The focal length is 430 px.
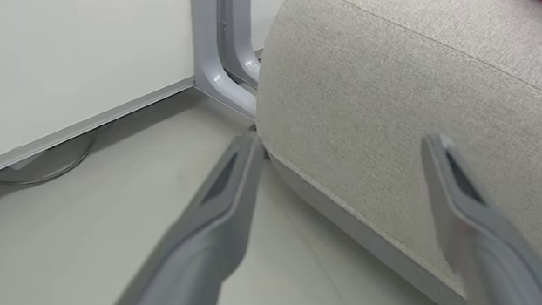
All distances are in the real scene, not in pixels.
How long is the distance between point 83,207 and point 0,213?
3.86 inches

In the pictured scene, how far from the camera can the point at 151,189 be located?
664mm

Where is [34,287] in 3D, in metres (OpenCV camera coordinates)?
(-0.264, 0.151, 0.546)

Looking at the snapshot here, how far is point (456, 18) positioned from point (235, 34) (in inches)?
18.36

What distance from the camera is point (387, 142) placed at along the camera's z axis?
393 mm

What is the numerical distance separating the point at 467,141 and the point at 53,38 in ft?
1.608

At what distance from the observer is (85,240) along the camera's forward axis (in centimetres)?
59.5

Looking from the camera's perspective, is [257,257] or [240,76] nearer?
[257,257]

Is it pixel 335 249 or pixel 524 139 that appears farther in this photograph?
pixel 335 249

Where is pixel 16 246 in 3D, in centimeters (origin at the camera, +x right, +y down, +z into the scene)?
(-30.5, 11.2, 58.7)

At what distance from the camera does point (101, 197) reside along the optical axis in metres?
0.651

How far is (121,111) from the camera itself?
68.5 cm

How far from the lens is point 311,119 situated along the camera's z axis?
0.466m

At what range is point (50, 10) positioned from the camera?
0.530 m

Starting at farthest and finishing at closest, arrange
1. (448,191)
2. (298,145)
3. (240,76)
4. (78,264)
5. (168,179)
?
(240,76) > (168,179) > (78,264) > (298,145) > (448,191)

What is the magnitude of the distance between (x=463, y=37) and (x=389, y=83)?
7.6 cm

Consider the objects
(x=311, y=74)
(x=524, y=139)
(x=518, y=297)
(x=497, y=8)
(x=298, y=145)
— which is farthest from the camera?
(x=298, y=145)

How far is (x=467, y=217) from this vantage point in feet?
0.220

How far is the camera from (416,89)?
0.354 meters

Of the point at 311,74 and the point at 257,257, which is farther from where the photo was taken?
the point at 257,257

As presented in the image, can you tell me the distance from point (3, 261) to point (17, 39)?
0.858 feet

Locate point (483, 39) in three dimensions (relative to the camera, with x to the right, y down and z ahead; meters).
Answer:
(0.178, -0.095, 0.330)

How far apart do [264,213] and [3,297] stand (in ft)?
1.010
